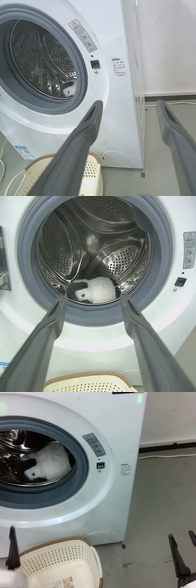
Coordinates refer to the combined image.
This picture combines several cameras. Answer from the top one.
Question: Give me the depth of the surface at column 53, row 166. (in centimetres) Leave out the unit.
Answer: 6.5

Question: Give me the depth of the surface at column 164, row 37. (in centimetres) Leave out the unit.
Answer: 69.5

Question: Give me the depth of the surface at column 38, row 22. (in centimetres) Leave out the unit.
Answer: 35.4

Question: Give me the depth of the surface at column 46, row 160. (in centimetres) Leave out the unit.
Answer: 58.1

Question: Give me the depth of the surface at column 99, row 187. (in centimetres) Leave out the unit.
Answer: 43.1

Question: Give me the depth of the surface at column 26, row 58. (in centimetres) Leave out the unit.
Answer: 57.4

